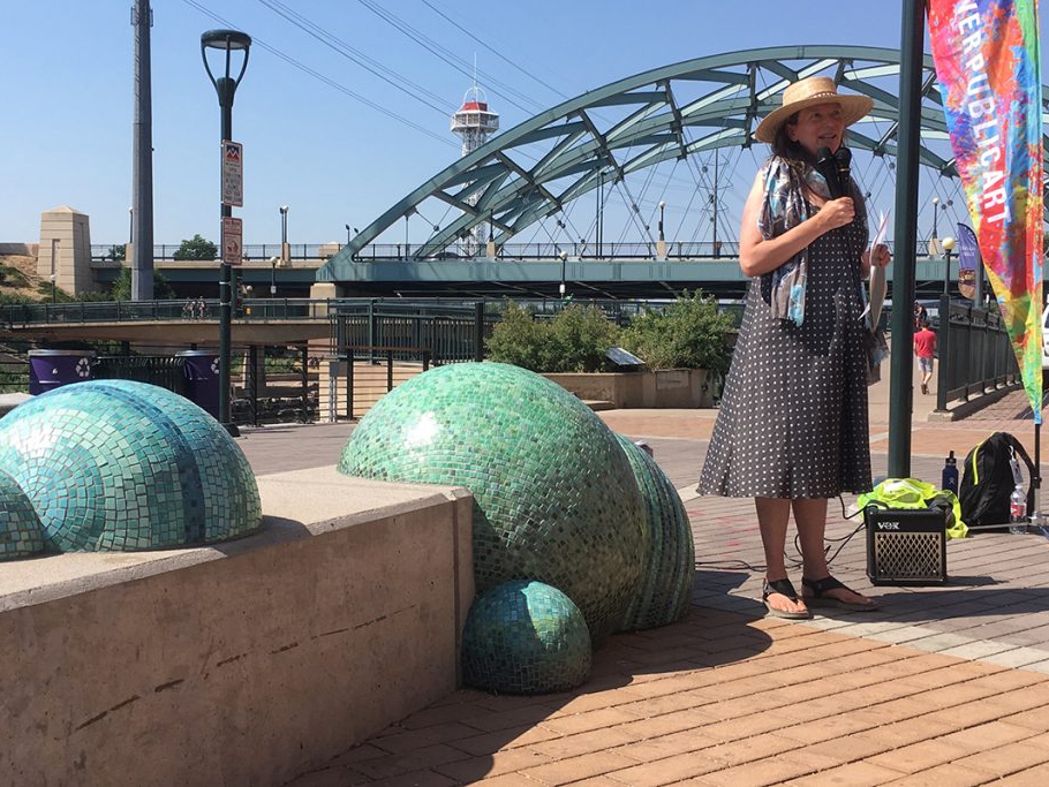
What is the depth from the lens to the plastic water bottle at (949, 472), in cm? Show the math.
Opposite edges: (953, 450), (953, 493)
Actual size parallel to the image plane ~ 28.9 cm
Size in the image = 493 - 450 = 43 px
Focal length ~ 1160 px
Distance = focal length * actual size / size in the image = 1160 * 28.9 / 43 = 779.6 cm
